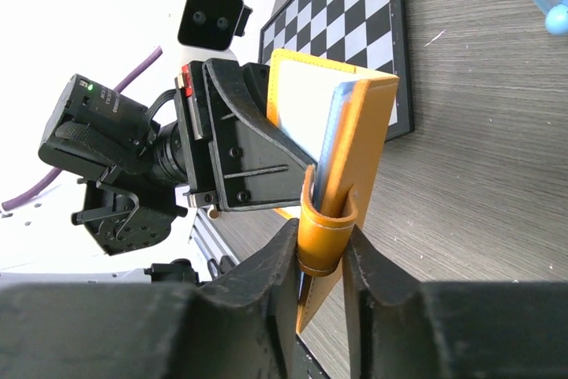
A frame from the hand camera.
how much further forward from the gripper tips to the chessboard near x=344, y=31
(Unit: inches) That'd be 13.4 in.
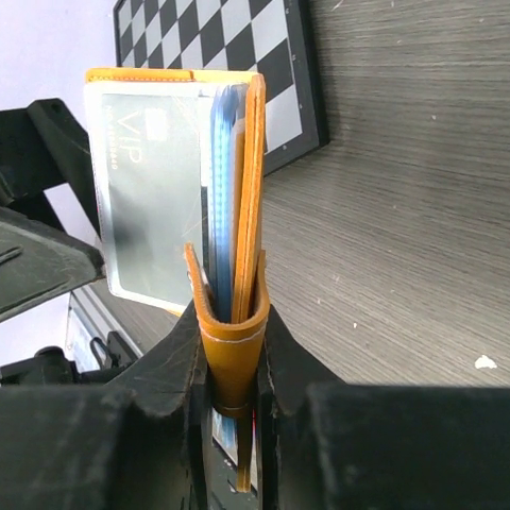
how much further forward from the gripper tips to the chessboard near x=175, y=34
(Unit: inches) That'd be 14.6 in.
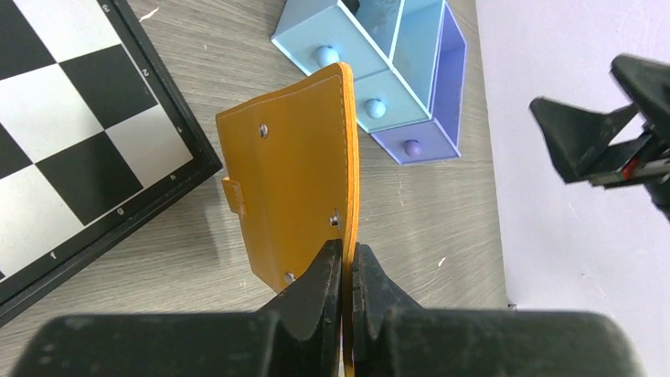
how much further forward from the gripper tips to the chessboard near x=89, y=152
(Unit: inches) That'd be 2.4 in.
